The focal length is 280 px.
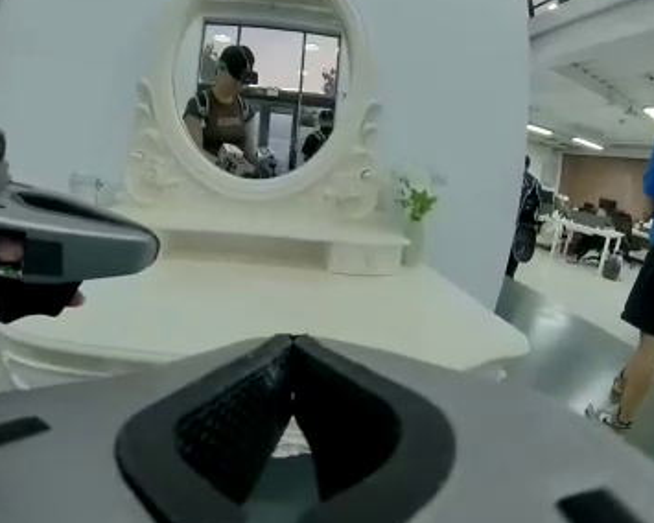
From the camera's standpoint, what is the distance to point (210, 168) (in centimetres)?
62.0

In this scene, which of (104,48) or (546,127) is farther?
(546,127)

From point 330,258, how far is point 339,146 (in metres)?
0.279

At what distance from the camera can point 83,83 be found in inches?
17.99

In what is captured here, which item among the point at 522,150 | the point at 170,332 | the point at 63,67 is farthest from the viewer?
the point at 522,150

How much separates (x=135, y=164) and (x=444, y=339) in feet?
2.509

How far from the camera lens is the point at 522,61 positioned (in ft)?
2.360

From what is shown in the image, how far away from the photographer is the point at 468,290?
932 millimetres

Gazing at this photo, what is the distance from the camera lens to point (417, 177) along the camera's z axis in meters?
0.634

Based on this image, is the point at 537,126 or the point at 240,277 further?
the point at 537,126

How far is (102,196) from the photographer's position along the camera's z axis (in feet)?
1.842

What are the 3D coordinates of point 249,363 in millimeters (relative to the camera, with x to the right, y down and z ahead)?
(-24, 34, 88)

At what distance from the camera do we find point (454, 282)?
2.948 feet

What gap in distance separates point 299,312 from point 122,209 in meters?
0.504

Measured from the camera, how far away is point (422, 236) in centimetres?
72.9

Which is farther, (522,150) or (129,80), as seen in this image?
(522,150)

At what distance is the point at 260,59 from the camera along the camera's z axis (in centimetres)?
58.0

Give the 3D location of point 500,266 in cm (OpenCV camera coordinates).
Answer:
(62.3, 3.6, 95.1)

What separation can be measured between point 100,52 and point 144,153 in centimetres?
31.4

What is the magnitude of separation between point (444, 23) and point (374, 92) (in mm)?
346

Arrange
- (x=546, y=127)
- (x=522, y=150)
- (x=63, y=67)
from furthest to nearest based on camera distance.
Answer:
(x=546, y=127), (x=522, y=150), (x=63, y=67)

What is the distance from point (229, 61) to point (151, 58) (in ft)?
0.662

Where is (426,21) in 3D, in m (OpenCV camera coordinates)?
(0.307, -0.655, 0.589)
